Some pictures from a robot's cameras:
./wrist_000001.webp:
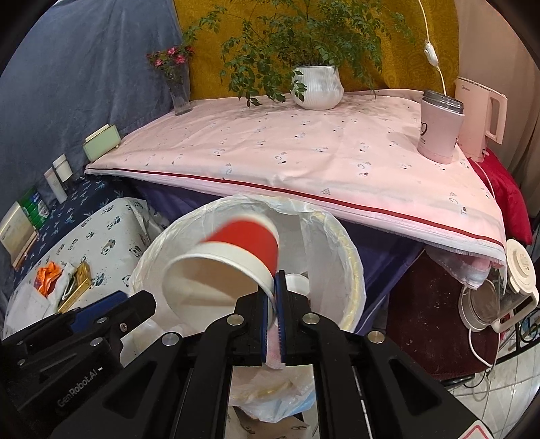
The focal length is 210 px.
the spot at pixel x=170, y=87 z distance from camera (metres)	0.82
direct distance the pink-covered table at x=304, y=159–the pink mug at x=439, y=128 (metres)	0.25
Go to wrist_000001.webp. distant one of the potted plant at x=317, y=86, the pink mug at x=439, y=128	potted plant
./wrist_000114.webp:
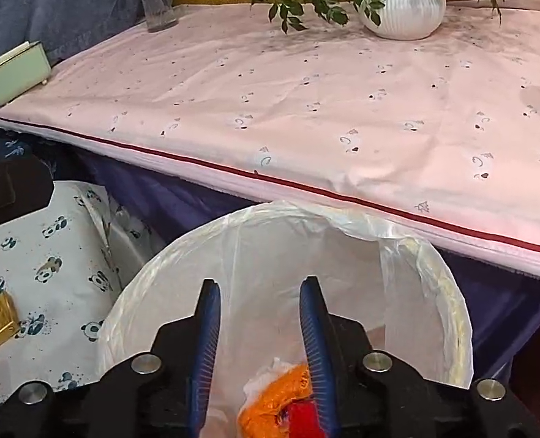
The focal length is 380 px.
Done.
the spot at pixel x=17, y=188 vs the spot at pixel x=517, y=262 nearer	spot at pixel x=17, y=188
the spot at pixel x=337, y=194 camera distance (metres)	0.31
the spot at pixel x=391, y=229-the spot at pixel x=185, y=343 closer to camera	spot at pixel x=185, y=343
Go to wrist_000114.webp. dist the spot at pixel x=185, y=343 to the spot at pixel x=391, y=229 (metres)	0.22
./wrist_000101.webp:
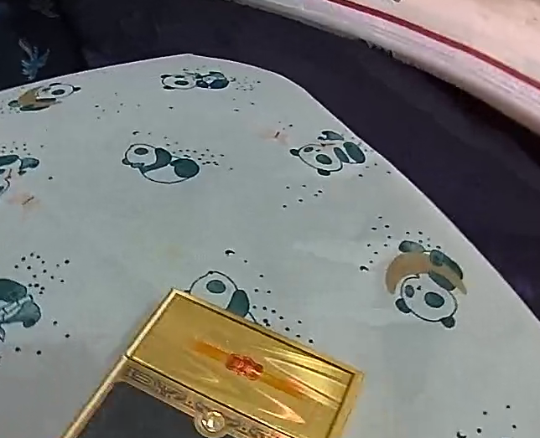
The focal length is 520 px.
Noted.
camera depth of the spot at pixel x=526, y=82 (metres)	0.27
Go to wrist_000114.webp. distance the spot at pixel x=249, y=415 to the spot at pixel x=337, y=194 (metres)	0.27
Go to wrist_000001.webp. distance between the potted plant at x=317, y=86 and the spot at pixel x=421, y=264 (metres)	0.55
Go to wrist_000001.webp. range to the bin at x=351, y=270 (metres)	0.18
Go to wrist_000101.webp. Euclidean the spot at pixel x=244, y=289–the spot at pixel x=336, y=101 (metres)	0.38
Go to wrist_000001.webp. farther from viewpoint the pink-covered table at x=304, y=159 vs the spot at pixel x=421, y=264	spot at pixel x=421, y=264
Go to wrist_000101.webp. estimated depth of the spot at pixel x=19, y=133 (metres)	0.21
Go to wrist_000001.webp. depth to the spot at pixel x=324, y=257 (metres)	0.24
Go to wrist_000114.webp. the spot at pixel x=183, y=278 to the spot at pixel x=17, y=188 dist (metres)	0.23
